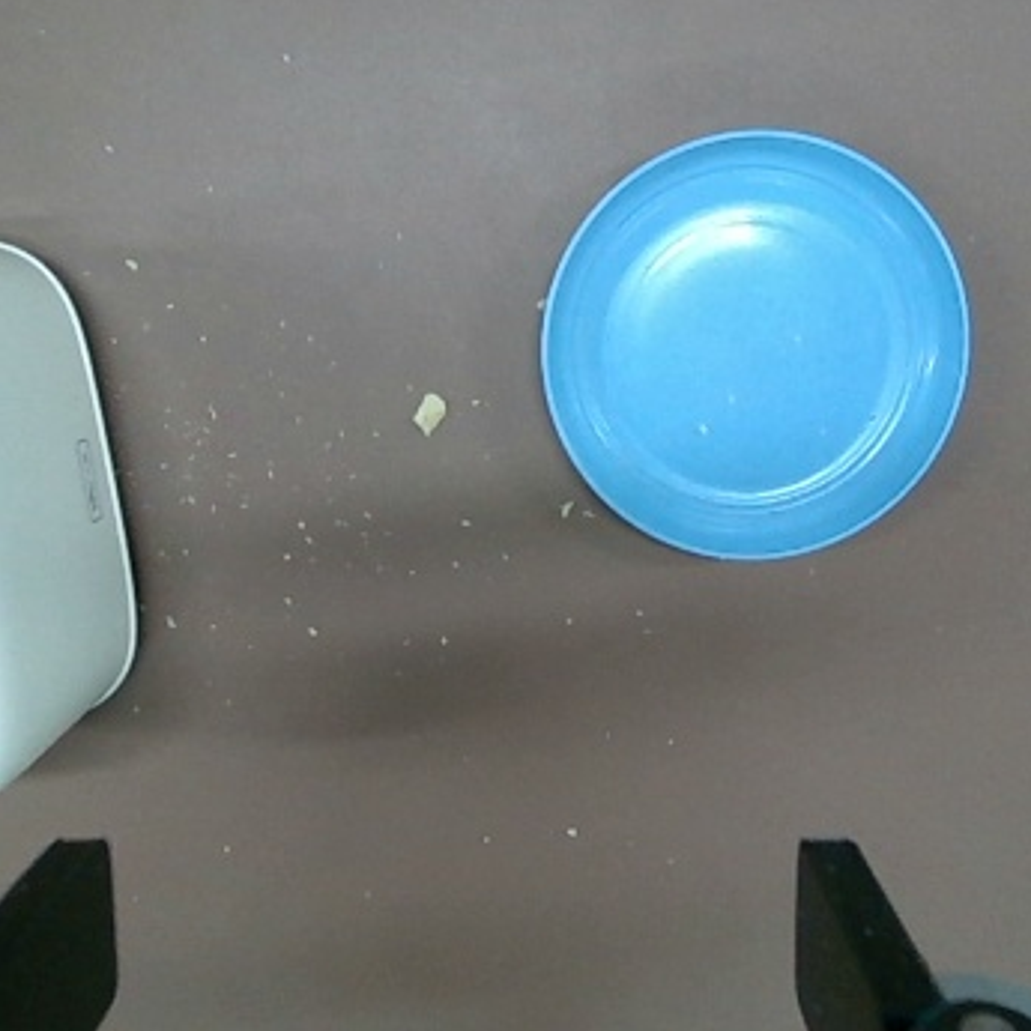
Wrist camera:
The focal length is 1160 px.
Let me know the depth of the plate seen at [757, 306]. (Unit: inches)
21.5 inches
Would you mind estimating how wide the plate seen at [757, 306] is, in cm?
19.7 centimeters
